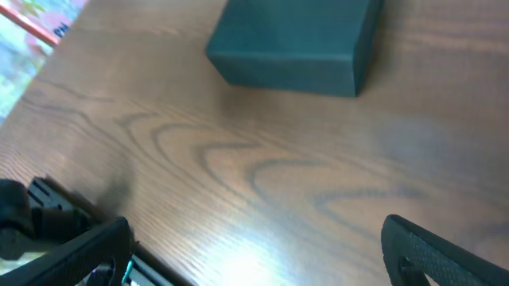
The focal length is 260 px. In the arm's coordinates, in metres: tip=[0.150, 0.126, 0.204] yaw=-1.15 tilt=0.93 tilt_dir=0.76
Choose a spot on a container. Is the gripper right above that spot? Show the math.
Container: at (298, 40)
Spot straight below the gripper: (334, 251)
Offset right in the image ≈ -0.002 m
Offset up in the image ≈ 0.223 m
Image right, in the arm's axes = (cos(yaw), sin(yaw)) = (cos(-1.15), sin(-1.15)) = (0.408, -0.913)
Image up, in the arm's axes = (-sin(yaw), cos(yaw)) = (0.913, 0.408)
Move = offset right × image right + offset up × image up = -0.002 × (0.408, -0.913) + 0.223 × (0.913, 0.408) = (0.203, 0.093) m
Target = tip + move = (0.150, 0.126) + (0.203, 0.093) = (0.353, 0.219) m
Distance to move = √(0.203² + 0.093²) = 0.223 m
Lined up (within 0.02 m)? 0.223 ≥ 0.02, so no
